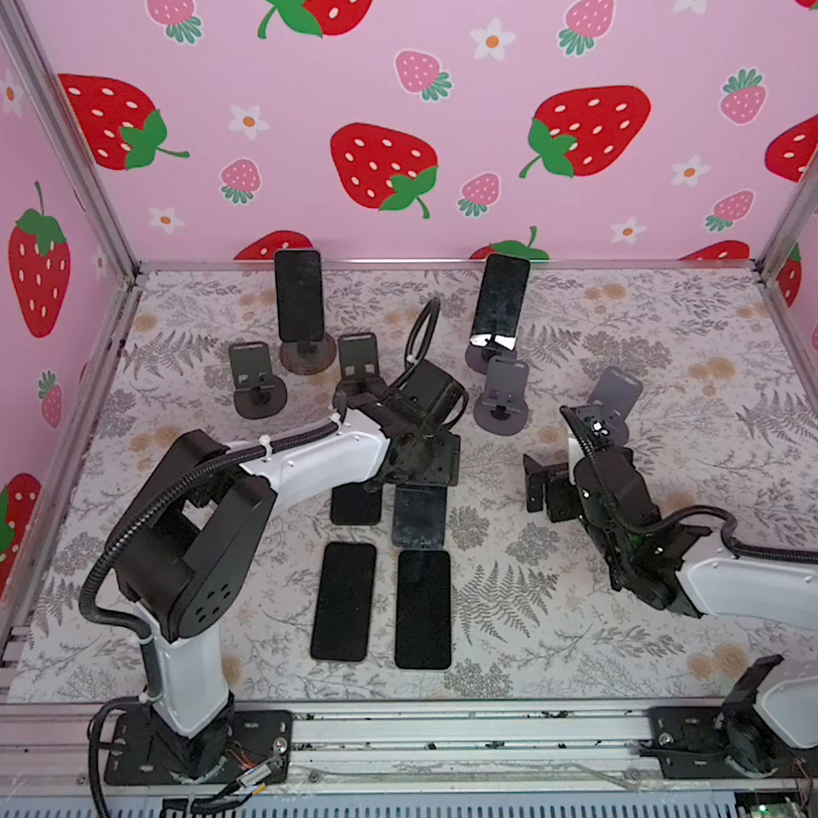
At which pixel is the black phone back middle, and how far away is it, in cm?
(300, 318), 102.3 cm
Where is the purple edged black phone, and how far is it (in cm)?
(341, 627), 83.2 cm
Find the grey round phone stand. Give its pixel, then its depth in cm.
(259, 395), 105.5 cm
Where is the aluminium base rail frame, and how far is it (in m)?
(14, 770), 0.739 m
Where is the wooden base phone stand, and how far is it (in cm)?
(298, 356), 110.1 cm
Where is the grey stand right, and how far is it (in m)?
(614, 395), 0.951 m
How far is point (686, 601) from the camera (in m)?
0.636
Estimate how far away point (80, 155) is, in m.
1.055
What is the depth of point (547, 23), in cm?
93.5
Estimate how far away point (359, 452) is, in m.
0.627
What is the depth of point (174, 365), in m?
1.102
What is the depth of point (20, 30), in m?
0.898
